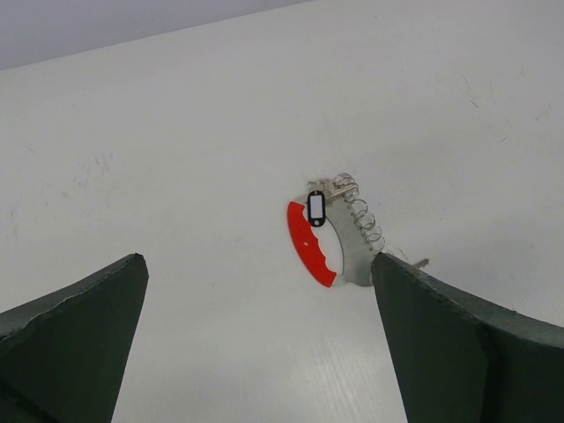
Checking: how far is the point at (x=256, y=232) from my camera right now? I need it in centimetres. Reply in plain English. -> About 47.6 cm.
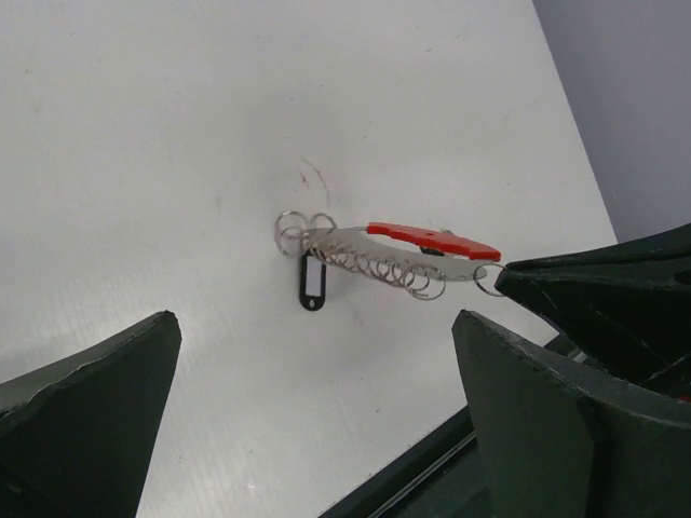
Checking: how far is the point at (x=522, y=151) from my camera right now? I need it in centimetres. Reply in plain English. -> About 57.9 cm.
